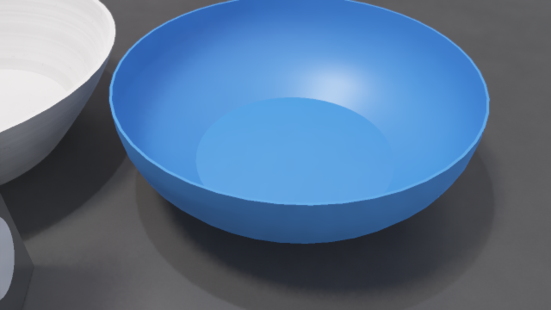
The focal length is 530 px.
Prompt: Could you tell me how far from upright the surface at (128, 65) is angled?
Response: ~2°

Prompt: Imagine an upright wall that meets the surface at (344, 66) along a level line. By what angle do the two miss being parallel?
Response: ~46°

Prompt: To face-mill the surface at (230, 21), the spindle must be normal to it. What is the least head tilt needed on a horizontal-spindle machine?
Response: ~7°

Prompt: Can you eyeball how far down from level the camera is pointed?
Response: ~41°

